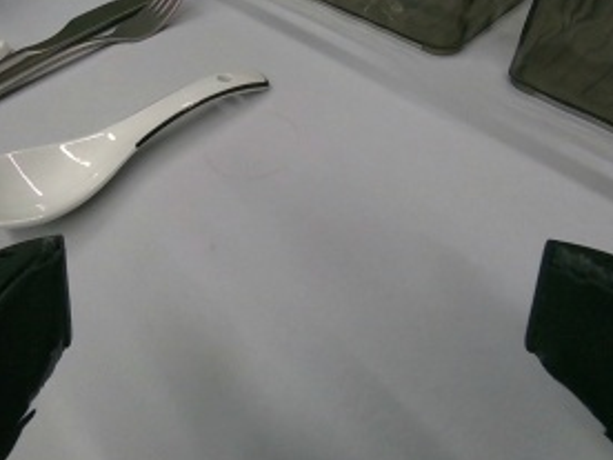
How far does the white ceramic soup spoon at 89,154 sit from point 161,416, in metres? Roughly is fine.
0.11 m
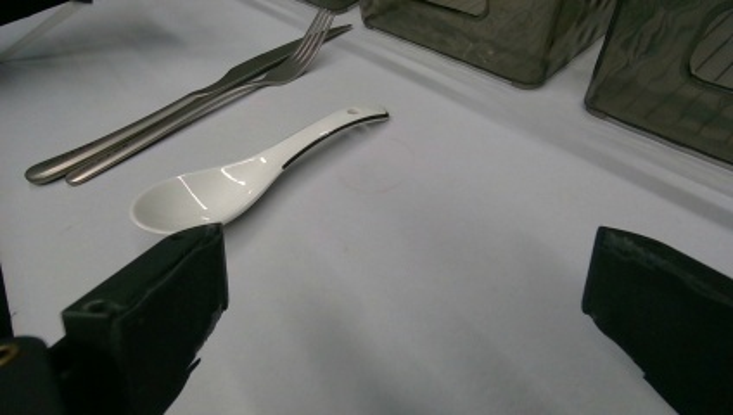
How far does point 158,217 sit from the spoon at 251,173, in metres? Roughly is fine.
0.05 m
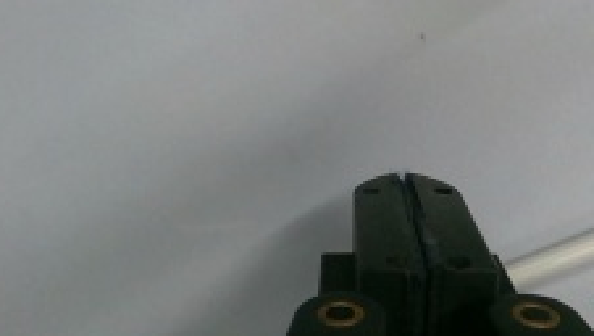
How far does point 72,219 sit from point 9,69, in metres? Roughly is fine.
0.05 m
